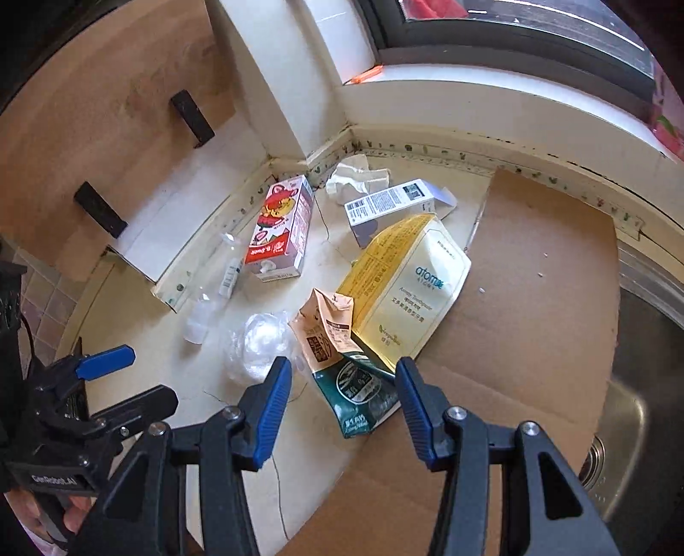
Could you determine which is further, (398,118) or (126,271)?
(126,271)

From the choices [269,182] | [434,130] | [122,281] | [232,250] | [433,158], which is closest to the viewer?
[434,130]

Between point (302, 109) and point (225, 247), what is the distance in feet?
0.735

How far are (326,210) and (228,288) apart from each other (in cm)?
15.6

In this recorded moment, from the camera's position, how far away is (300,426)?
0.192 meters

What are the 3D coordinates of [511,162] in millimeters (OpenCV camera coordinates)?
(204, -159, 239)

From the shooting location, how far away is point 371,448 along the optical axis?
0.160 meters

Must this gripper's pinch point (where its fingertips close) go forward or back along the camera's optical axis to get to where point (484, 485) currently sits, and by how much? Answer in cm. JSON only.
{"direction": "back", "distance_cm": 8.3}

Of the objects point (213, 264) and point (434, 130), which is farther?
point (213, 264)

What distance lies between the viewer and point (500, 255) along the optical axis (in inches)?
7.85

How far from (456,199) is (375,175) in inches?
3.69

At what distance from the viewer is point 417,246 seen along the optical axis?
0.616ft

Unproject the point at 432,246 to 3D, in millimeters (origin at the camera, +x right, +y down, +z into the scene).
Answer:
(66, -35, 185)

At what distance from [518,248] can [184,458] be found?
269 millimetres

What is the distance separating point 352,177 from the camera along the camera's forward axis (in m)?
0.287

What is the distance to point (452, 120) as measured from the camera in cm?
25.3

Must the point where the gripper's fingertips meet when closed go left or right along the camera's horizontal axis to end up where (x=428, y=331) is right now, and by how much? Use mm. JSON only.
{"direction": "right", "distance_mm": 59}

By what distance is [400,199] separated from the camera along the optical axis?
236 mm

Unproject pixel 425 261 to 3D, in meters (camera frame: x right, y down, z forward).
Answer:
(0.060, -0.023, 0.183)

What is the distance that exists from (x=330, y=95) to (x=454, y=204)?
24.6 cm

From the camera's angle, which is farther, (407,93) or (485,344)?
(407,93)

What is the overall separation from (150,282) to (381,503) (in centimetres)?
38.3

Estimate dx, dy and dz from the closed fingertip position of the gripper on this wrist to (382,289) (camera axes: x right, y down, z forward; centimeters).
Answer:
(2.9, -4.0, 6.8)

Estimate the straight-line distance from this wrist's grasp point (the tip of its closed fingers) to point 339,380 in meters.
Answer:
0.041

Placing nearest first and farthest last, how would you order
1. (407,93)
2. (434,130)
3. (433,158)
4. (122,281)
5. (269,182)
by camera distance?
(407,93) → (434,130) → (433,158) → (269,182) → (122,281)

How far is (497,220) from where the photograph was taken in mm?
218

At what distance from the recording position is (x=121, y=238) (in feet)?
0.788
